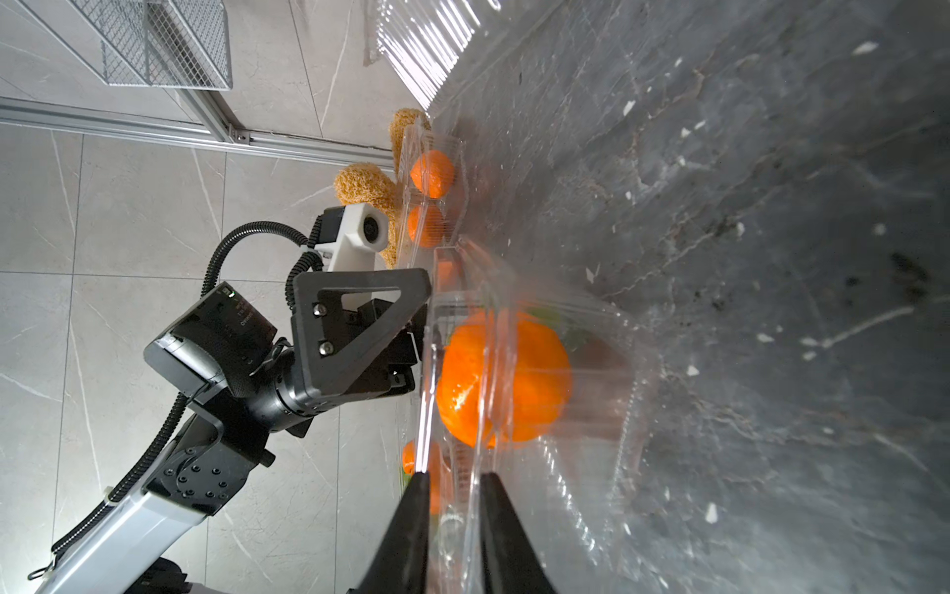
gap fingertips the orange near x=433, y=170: 38.5 centimetres
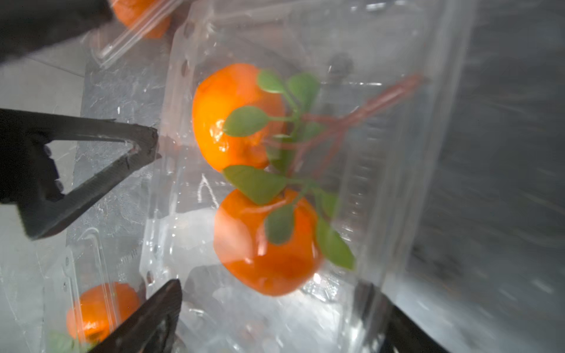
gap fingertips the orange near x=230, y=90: 9.9 centimetres
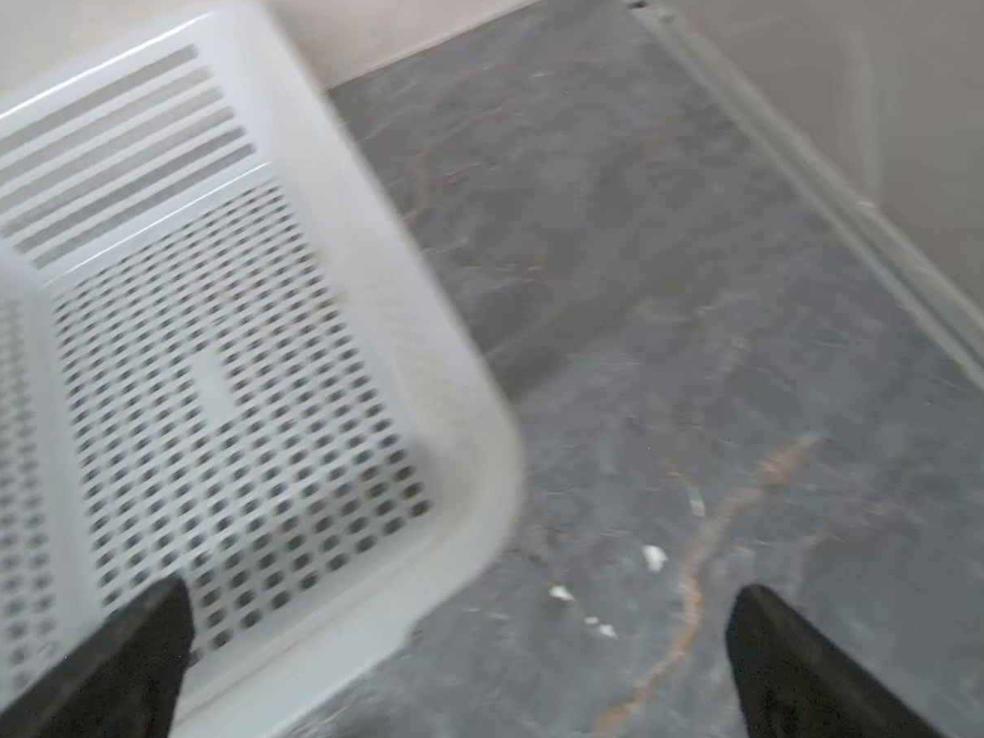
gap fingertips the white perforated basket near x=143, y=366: 32.7 centimetres
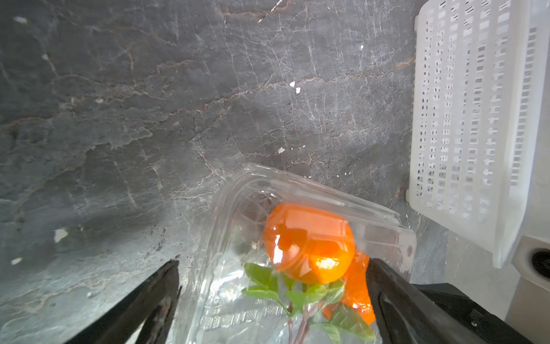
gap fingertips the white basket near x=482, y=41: 29.9 centimetres
